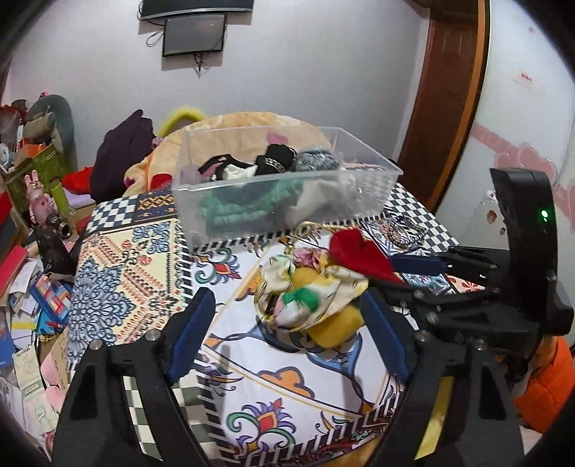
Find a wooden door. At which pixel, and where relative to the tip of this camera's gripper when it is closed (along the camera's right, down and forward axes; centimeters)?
[453, 89], offset (150.6, -132.8, 113.3)

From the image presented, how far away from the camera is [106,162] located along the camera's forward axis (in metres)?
0.57

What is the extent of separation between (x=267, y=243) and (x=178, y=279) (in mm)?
100

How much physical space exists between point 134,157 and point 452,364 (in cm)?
89.2

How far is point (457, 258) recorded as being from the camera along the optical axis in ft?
0.52

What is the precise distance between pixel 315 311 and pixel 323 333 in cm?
2.2

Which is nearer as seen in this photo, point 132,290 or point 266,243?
point 132,290

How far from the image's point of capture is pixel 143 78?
0.95m

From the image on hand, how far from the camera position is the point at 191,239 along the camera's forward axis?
0.675ft

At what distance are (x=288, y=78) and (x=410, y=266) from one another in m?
1.66

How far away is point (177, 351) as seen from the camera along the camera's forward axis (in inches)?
2.53

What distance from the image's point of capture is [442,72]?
128.9cm

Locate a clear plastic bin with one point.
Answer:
[284,187]

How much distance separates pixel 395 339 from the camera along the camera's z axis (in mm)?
69

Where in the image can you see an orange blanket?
(252, 125)

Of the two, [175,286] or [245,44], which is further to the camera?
[245,44]

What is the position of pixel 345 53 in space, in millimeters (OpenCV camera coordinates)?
(467, -1452, 1317)

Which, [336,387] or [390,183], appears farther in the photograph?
[390,183]

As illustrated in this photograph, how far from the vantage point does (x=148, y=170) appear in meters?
0.58

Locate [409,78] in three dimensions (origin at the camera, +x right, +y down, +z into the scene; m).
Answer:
(1.262, -1.592, 1.628)
